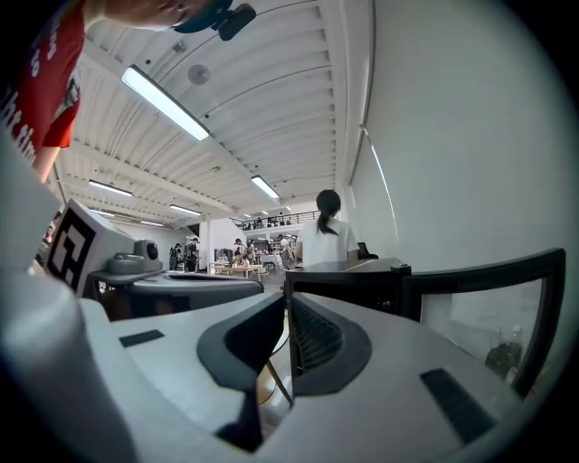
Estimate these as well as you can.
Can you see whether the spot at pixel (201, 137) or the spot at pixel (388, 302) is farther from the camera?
The spot at pixel (201, 137)
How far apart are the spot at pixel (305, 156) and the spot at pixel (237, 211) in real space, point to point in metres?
3.07 metres
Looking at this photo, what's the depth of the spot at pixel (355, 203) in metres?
2.92 metres
